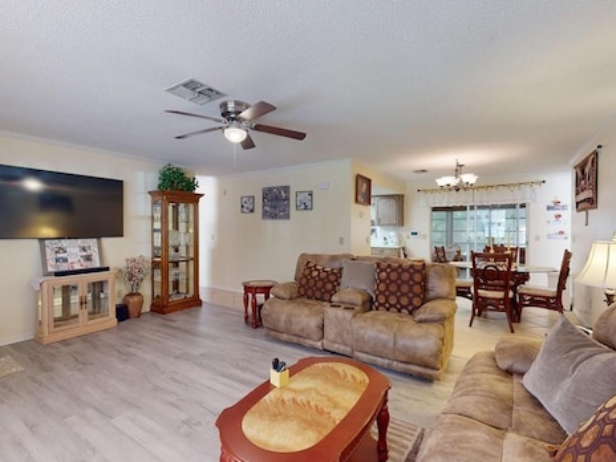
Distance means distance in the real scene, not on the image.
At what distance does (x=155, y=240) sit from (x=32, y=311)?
1790mm

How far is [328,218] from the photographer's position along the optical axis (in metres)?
5.30

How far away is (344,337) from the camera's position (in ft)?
10.6

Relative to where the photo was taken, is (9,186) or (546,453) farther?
(9,186)

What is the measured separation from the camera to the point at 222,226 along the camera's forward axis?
6.59 metres

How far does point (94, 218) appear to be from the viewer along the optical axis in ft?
13.6

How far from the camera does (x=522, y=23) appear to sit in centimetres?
180

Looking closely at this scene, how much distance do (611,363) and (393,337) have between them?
1.65 metres

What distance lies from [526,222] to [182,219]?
6.73 metres

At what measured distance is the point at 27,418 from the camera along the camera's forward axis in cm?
210

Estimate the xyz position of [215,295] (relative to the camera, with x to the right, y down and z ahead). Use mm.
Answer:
(-1758, 1207, 6087)

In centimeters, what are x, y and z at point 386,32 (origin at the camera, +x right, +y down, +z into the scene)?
(42, -108, 183)

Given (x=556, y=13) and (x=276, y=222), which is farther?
(x=276, y=222)

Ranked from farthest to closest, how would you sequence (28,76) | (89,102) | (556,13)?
(89,102), (28,76), (556,13)

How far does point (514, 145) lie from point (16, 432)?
5638 millimetres

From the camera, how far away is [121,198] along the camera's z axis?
4486 millimetres

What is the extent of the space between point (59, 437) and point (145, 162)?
3.89 m

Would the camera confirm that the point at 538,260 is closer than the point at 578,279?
No

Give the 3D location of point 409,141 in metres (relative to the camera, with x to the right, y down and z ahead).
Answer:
(1.22, -1.10, 4.14)

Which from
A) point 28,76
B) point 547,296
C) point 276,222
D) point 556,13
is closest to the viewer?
point 556,13

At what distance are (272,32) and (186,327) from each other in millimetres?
3591

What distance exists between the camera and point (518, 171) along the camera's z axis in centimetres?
662

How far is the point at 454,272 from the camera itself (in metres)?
3.45
